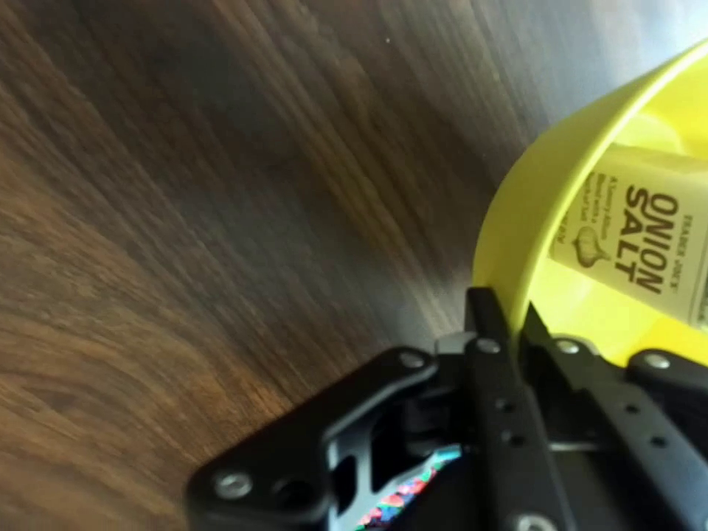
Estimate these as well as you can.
In this image, the depth of the spot at pixel (242, 377) is roughly 247 mm.
In this image, the depth of the spot at pixel (141, 185) is roughly 199 mm.
In this image, the depth of the spot at pixel (9, 282) is roughly 196 mm.
In this image, the depth of the spot at pixel (701, 223) is roughly 157 mm.
In this image, the depth of the spot at pixel (296, 392) is roughly 261 mm.
